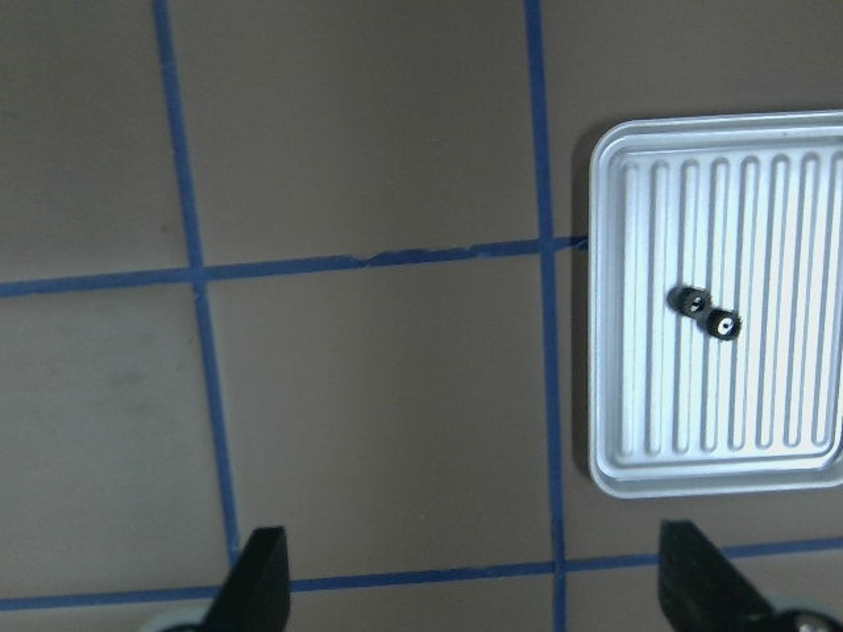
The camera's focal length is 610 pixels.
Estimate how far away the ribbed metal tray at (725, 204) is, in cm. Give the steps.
True size ≈ 26.4 cm
Edges: (716, 117), (716, 491)
Apparent size = 491 − 117 = 374 px
Depth = focal length × true size ÷ apparent size = 610 × 26.4 ÷ 374 = 43.1 cm
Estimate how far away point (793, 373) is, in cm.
43.5
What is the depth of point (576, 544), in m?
0.460
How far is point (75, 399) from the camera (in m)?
0.437
